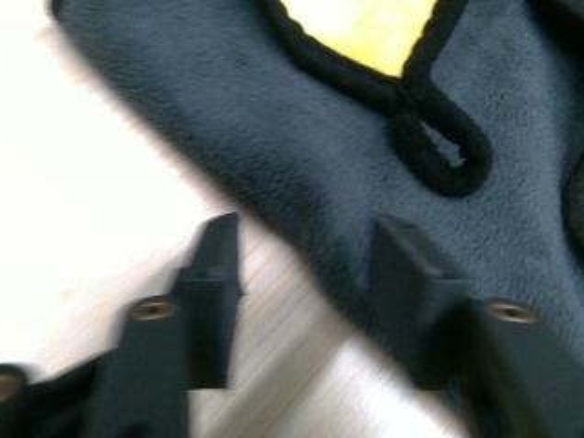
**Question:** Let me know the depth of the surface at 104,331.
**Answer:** around 10.8 cm

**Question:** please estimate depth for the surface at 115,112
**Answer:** around 14.0 cm

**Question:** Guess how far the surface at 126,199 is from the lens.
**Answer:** around 12.6 cm

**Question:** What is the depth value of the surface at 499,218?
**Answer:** around 13.4 cm

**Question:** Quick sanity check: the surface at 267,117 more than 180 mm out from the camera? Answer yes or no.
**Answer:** no

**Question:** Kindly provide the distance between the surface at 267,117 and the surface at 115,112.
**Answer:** around 5.6 cm

